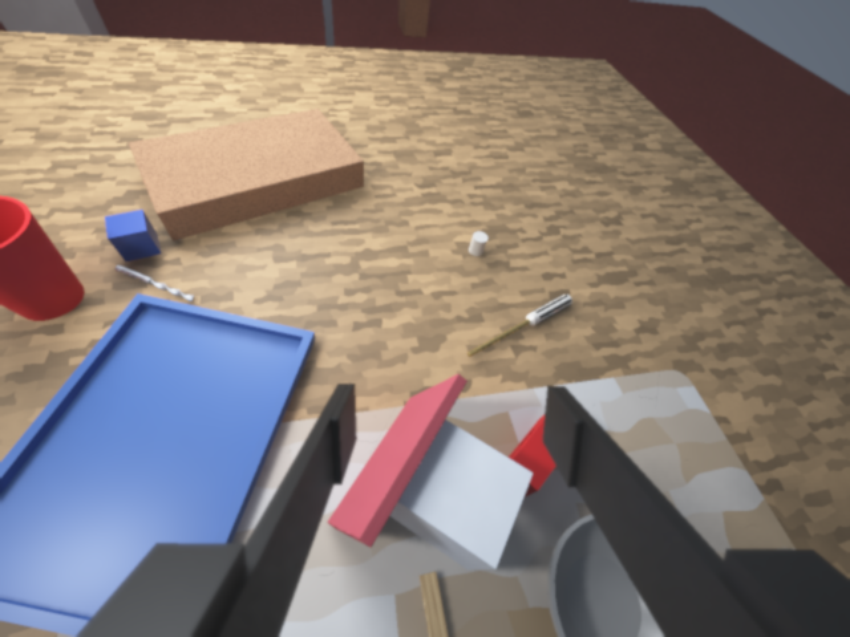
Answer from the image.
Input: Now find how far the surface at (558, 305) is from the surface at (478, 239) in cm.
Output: 11.6 cm
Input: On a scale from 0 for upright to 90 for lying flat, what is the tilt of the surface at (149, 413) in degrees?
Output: 90°
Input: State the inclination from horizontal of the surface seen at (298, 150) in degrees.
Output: 0°
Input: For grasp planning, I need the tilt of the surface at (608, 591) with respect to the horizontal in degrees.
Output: 0°
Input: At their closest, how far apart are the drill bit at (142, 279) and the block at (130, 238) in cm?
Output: 0.8 cm
